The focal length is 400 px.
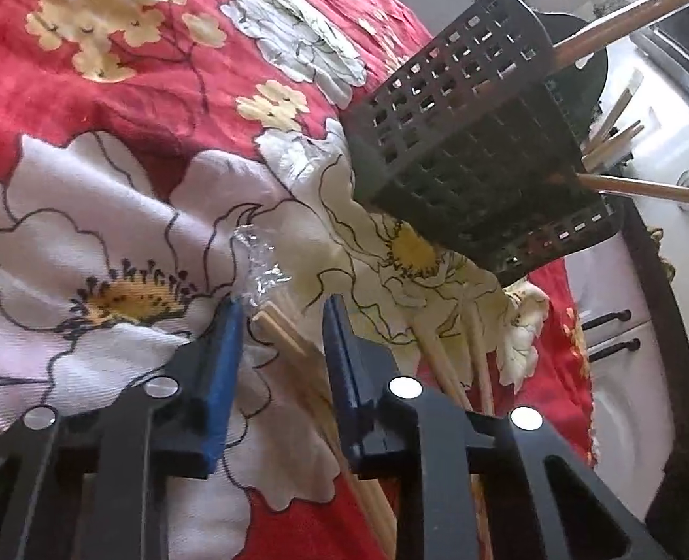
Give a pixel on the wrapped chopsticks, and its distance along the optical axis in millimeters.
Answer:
(278,325), 119 millimeters

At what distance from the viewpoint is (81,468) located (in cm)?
6.1

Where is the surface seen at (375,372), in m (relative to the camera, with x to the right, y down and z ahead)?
(0.008, 0.022, 0.095)

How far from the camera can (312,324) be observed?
5.47 inches

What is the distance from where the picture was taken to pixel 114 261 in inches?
3.35

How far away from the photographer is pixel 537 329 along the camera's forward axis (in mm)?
326

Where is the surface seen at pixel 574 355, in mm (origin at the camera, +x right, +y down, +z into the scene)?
(270, 96, 412)

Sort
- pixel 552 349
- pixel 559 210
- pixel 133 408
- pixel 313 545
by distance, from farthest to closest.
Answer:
pixel 552 349, pixel 559 210, pixel 313 545, pixel 133 408

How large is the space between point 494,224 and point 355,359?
6.36 inches

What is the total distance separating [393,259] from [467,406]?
0.086 meters

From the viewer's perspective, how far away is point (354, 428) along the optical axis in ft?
0.261

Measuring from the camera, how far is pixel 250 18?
176 millimetres

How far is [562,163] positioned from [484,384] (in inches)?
4.75

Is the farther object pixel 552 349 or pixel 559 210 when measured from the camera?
pixel 552 349

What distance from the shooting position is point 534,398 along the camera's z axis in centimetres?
29.0

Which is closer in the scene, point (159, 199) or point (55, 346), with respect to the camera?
point (55, 346)

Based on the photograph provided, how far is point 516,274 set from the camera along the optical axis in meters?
0.282

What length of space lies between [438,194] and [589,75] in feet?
0.488
